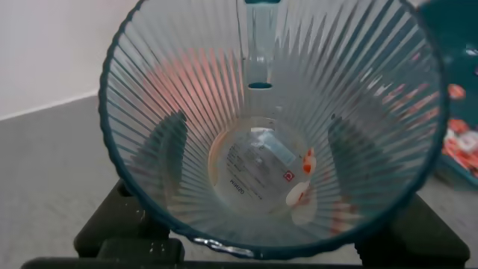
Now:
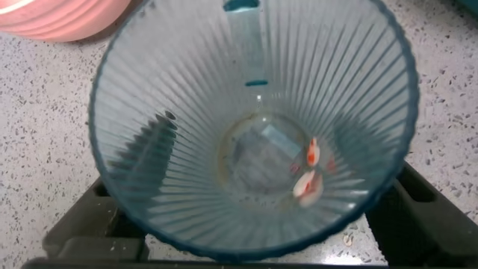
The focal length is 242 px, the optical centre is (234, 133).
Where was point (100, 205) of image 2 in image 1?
on the gripper
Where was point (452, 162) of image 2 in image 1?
out of view
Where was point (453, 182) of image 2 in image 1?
out of view
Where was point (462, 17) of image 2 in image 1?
[432, 173]
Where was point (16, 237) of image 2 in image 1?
out of view
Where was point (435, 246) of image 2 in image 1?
on the gripper
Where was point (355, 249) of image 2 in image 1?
out of view
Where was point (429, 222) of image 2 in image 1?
on the gripper
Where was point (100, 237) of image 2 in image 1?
on the gripper
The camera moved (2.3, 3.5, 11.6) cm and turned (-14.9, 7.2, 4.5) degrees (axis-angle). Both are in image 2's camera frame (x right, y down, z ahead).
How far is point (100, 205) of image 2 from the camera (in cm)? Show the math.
Same point in image 1: it moves with the camera, so can't triangulate
Depth ≈ 7.3 cm
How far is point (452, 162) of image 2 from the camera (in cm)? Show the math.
Same point in image 1: out of view, so can't triangulate
Depth ≈ 14.4 cm
